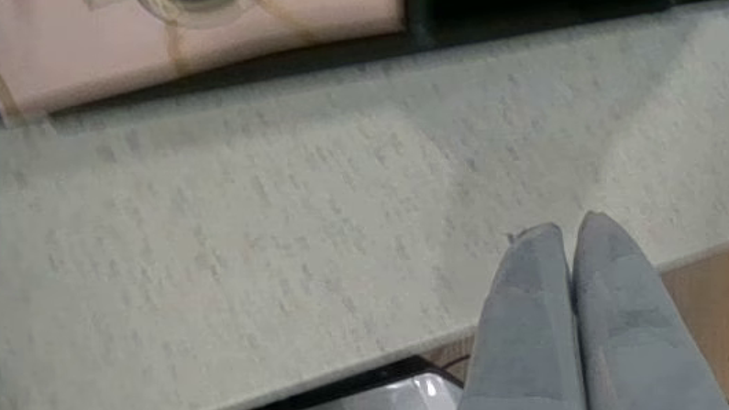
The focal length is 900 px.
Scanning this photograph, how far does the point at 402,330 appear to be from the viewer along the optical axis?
0.313 metres

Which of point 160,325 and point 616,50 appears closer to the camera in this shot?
point 160,325

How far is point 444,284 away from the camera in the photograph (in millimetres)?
317

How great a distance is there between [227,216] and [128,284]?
0.035 meters

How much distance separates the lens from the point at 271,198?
0.928 feet

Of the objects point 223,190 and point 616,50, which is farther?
point 616,50

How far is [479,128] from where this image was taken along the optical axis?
30.8 cm

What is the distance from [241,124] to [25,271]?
0.236ft

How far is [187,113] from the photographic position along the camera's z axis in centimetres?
26.6

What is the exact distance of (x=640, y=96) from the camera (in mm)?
339

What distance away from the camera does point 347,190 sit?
0.292m

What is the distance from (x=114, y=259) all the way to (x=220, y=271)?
3.1cm

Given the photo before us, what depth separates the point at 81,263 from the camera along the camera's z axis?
26.4cm

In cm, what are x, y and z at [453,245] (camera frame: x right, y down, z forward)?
(3.2, 1.5, 31.5)

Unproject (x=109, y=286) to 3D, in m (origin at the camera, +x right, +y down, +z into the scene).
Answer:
(-0.072, 0.024, 0.268)

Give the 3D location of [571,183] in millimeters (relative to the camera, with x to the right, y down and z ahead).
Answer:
(78, -8, 333)

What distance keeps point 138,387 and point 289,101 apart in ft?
0.320

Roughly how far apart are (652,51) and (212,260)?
181 millimetres

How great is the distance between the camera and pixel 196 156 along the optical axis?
0.886 feet

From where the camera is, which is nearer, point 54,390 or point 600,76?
point 54,390
